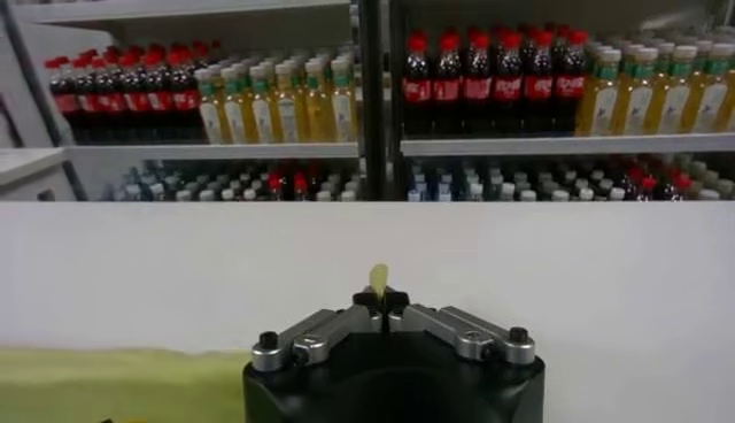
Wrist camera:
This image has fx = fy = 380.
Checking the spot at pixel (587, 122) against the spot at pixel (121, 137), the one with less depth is the spot at pixel (587, 122).
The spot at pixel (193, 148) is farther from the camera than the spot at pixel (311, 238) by 0.59 m.
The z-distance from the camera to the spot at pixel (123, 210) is 0.50 m.
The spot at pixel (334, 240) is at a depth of 0.41 m.
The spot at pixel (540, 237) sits 0.39 m from the camera.
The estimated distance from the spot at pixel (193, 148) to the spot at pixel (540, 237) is 0.93 m.
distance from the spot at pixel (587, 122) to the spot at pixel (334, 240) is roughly 0.78 m
